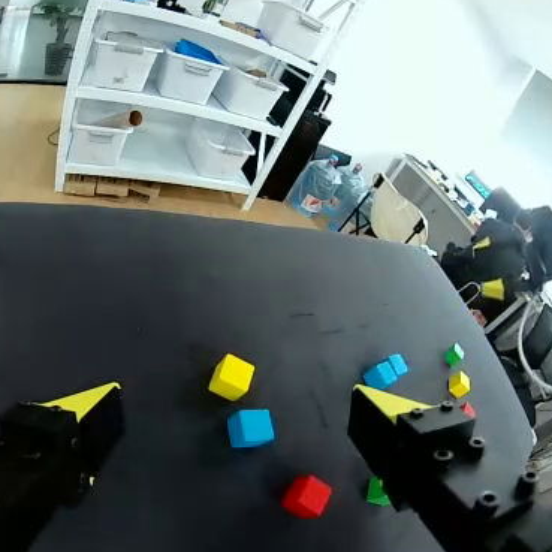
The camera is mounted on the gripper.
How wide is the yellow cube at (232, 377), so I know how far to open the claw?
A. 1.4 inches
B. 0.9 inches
A
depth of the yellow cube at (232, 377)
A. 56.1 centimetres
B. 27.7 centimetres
B
